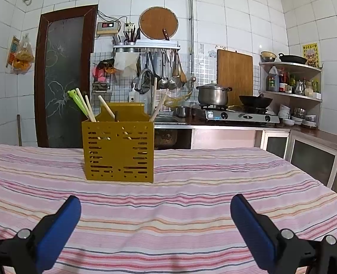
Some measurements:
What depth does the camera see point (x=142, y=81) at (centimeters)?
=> ~152.4 centimeters
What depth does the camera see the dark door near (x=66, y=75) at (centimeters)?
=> ~150.8 centimeters
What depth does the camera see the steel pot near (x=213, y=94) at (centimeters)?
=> ~134.2 centimeters
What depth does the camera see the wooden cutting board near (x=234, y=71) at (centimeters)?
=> ~172.6 centimeters
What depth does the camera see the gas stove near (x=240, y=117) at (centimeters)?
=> ~130.7 centimeters
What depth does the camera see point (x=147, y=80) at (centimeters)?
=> ~151.8 centimeters
